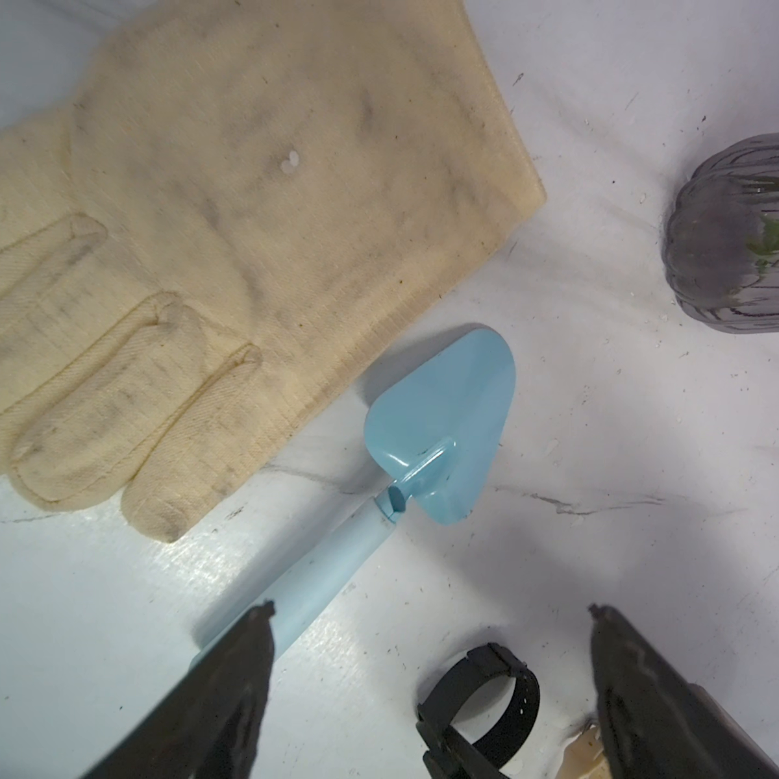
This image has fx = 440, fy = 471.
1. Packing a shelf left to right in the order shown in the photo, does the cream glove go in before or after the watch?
before
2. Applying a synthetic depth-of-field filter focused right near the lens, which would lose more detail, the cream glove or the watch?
the watch
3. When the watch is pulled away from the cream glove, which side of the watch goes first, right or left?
right
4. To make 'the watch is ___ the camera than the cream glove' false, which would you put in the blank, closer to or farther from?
closer to
